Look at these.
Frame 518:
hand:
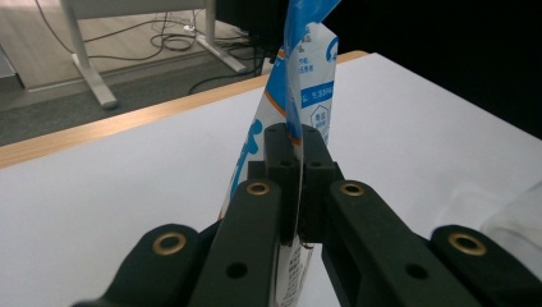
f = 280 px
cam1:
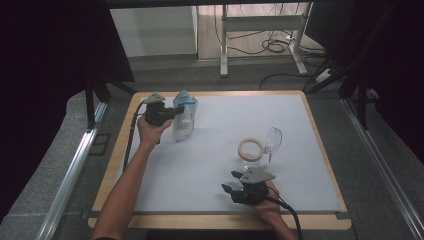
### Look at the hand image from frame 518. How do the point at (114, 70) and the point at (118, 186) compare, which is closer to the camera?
point at (118, 186)

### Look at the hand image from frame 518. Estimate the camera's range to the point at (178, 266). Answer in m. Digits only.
0.054

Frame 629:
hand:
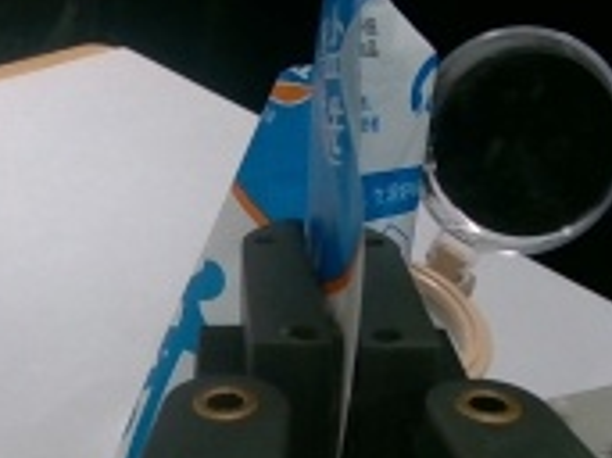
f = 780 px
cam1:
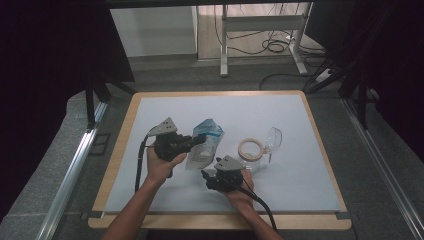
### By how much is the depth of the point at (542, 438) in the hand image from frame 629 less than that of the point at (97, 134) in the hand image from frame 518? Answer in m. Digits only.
0.224

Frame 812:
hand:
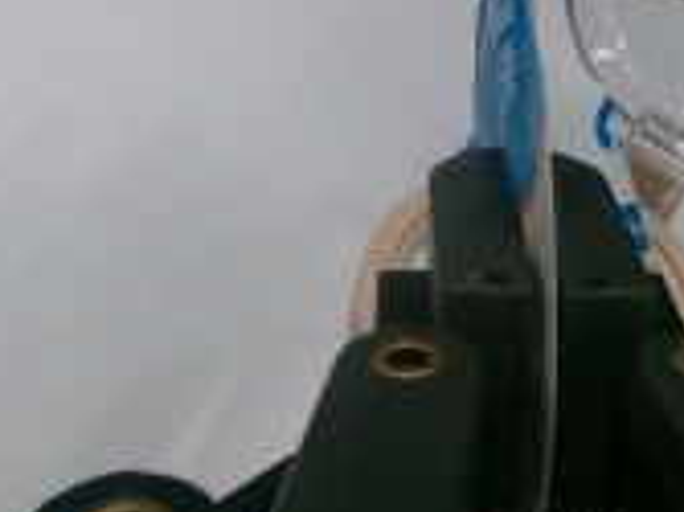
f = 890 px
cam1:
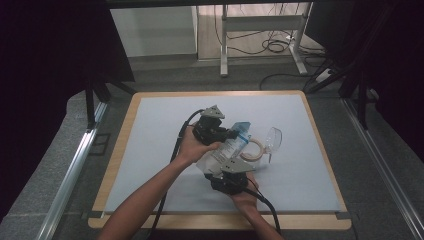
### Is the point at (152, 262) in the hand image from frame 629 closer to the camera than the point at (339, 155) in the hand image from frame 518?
Nope

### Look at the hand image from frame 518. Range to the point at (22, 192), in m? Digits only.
0.215

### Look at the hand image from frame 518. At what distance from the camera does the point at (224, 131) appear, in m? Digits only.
0.311

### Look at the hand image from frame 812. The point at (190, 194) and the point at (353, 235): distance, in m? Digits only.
0.058

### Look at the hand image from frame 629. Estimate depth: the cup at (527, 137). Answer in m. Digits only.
0.297

